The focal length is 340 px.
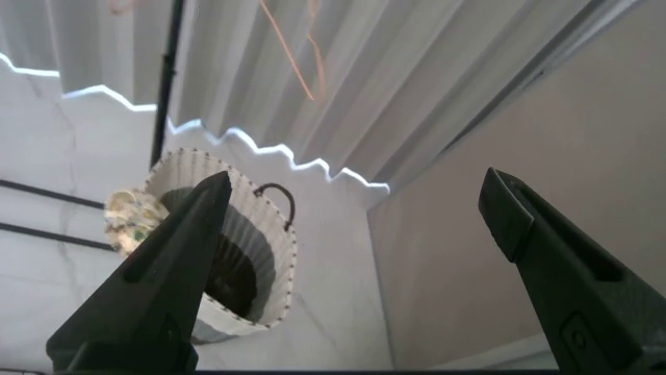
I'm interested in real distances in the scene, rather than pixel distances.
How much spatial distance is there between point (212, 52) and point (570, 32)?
1.388m

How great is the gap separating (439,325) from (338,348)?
383 millimetres

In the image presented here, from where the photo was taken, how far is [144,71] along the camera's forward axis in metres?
1.360

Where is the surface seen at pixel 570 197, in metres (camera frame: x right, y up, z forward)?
(0.706, -0.026, 0.971)

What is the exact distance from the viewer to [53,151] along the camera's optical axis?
121.2 cm

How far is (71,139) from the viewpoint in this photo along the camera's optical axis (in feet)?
4.157

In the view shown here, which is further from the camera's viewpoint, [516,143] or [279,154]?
[279,154]

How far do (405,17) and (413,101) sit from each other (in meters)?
0.382

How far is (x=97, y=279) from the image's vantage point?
1.036 m

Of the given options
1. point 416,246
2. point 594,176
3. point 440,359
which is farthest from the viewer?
point 416,246

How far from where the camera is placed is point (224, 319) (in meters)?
0.750

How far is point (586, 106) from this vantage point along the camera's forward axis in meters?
1.020

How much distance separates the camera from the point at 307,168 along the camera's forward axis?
5.597ft

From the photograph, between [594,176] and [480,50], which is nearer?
[594,176]

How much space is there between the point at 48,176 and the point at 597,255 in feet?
4.901

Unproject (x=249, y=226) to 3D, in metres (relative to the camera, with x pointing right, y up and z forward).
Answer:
(-0.253, -0.119, 1.054)

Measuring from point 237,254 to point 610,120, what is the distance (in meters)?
1.214

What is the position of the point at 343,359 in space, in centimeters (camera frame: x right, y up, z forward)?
(5.2, -63.6, 124.2)

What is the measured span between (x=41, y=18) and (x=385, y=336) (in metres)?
1.783

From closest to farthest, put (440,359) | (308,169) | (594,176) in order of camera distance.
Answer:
(594,176), (440,359), (308,169)

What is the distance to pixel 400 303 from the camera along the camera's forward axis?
4.554ft

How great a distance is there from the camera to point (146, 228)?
0.693 m

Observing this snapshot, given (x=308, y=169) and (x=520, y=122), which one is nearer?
(x=520, y=122)
